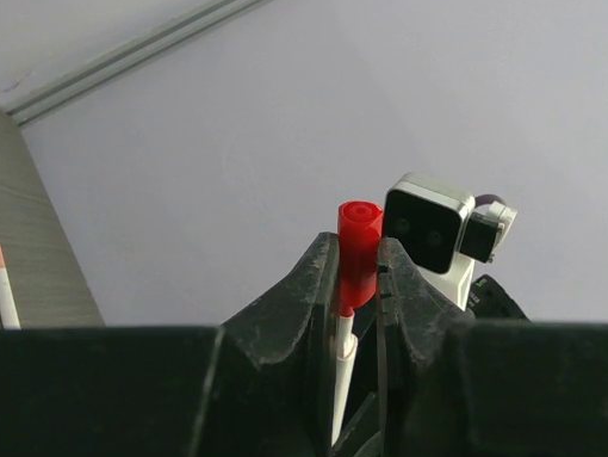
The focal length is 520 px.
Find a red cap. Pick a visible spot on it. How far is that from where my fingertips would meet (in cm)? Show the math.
Where the fingertips would meet: at (354, 250), depth ≈ 14.9 cm
Red cap: at (358, 211), depth ≈ 13.9 cm
Forward = object depth − fingertip depth = 13.9 − 14.9 = -1.0 cm
Right of the fingertips ≈ 0.1 cm
Down from the fingertips ≈ -1.1 cm
Straight-line distance = √(forward² + right² + down²) = √((-1.0)² + 0.1² + (-1.1)²) = 1.5 cm
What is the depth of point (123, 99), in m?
0.776
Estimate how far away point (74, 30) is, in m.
0.694
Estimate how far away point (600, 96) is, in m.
0.778
